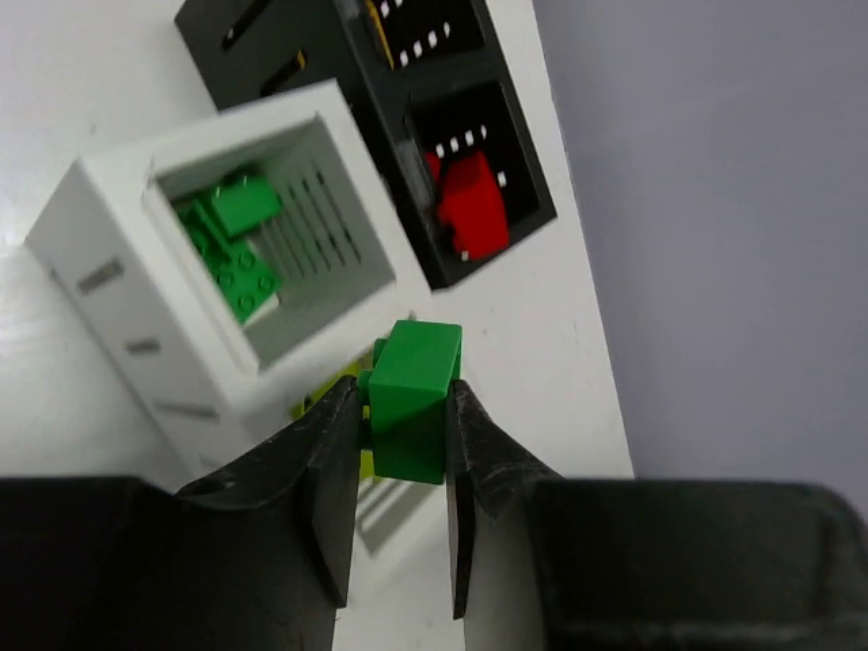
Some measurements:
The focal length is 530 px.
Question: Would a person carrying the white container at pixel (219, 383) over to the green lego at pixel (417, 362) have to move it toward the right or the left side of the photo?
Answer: right

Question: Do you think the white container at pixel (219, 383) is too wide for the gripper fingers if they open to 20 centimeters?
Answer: no

